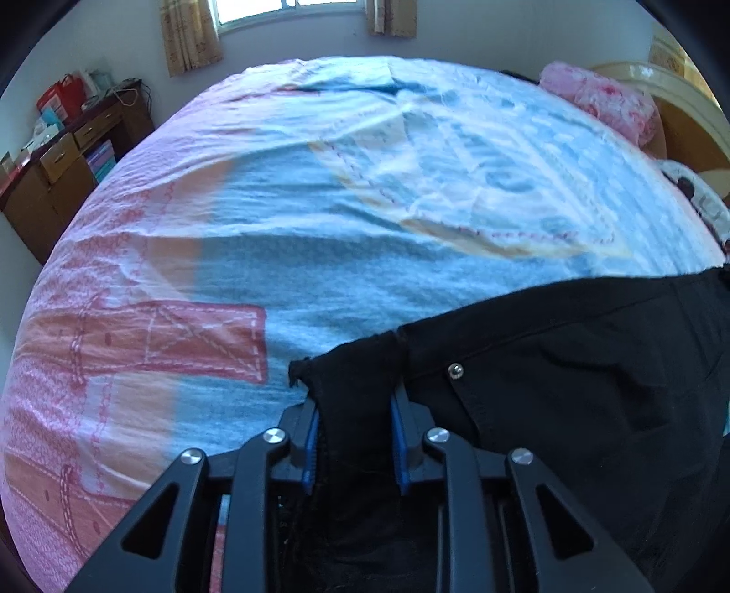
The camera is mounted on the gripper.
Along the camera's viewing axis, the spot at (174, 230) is 0.153 m out.
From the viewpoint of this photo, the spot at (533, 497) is 0.047 m away.
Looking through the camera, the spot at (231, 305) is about 0.134 m away.
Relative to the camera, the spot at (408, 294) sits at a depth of 0.144 m.
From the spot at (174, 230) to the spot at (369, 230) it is 0.131 m.
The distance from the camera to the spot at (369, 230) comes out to 0.166 m.
